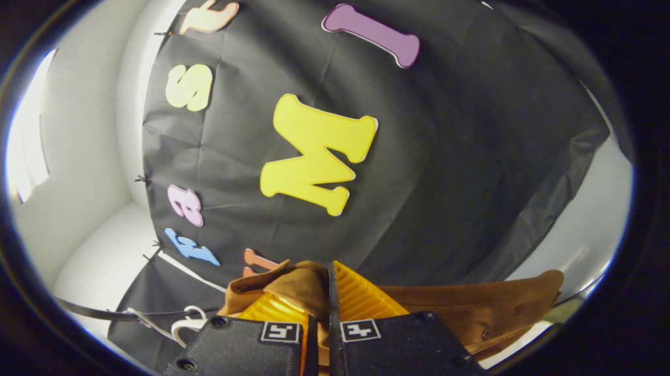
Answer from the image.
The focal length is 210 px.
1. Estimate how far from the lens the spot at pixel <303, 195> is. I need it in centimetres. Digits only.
62.9
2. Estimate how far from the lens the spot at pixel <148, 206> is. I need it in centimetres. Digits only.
78.6
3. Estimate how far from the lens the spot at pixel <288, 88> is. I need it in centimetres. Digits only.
51.4
